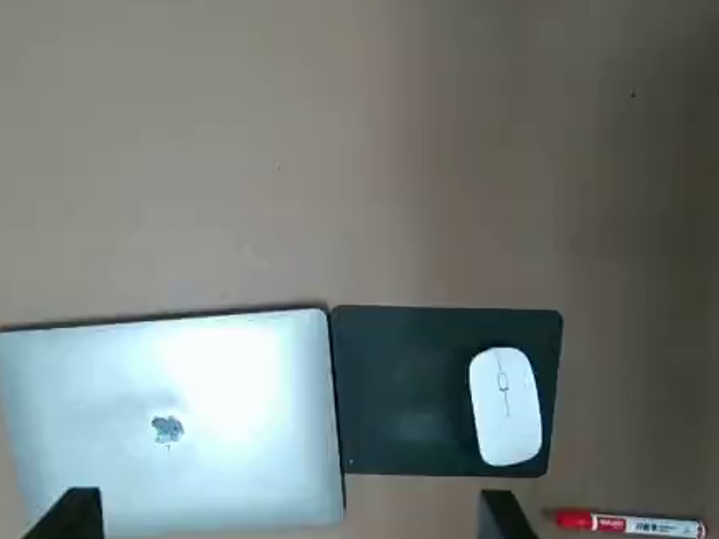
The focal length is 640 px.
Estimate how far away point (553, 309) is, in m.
0.57
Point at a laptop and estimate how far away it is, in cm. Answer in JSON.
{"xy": [200, 422], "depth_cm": 58.9}
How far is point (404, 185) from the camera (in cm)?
55.0
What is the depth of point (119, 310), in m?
0.58
